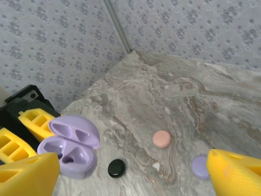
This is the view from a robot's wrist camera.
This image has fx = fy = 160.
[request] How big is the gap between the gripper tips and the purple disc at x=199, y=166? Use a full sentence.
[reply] The distance from the fingertips to the purple disc at x=199, y=166 is 0.315 meters.
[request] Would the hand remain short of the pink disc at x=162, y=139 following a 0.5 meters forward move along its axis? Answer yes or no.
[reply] No.
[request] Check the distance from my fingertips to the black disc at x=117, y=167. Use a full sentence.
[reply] The distance separating the black disc at x=117, y=167 from the fingertips is 0.362 meters.
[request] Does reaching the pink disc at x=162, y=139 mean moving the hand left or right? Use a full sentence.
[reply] With the gripper as reference, the pink disc at x=162, y=139 sits to the right.
